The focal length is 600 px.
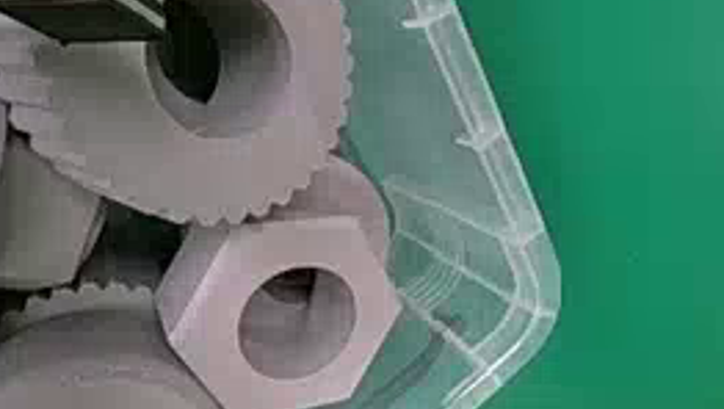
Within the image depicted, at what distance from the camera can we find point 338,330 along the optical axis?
0.885 ft

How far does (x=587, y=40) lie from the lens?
15.86 inches

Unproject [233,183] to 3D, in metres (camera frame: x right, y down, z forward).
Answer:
(-0.042, -0.007, 0.207)

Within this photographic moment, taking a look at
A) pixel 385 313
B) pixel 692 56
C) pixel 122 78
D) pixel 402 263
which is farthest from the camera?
pixel 692 56

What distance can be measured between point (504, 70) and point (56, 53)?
28.6 cm

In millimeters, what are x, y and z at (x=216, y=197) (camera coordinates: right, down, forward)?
(-47, -2, 205)

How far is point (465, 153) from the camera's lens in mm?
230

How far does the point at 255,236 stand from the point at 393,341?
0.11 metres

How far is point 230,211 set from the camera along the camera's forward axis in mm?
209

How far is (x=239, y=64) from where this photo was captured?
0.759 feet

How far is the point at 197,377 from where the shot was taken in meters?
0.24

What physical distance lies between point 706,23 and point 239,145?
0.41 m

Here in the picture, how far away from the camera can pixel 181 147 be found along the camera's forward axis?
195 millimetres

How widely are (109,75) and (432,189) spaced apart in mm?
154

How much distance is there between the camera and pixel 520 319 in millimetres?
256

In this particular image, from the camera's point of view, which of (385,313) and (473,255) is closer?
(385,313)

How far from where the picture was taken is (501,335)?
258mm

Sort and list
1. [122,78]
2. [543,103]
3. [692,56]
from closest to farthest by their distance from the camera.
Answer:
[122,78] < [543,103] < [692,56]

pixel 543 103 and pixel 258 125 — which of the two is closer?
pixel 258 125

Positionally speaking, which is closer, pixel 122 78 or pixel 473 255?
pixel 122 78

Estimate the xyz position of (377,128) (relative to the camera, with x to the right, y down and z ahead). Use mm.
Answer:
(8, -37, 298)

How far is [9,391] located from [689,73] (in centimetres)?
47.6

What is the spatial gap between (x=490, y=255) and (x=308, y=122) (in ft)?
0.34
